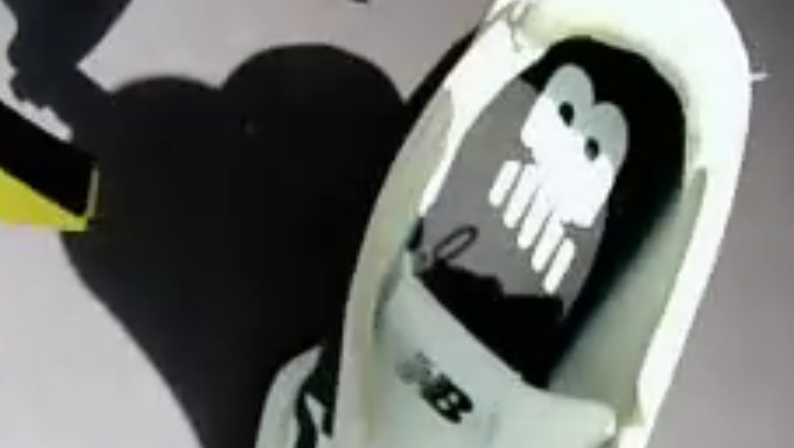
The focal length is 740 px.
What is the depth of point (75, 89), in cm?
25.4
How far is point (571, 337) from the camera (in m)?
0.214
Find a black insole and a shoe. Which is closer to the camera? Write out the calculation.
Black insole: at (582, 138), depth ≈ 20.4 cm
Shoe: at (473, 425), depth ≈ 15.3 cm
Compare the depths: 15.3 < 20.4
Closer to the camera: shoe
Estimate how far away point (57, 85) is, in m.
0.254
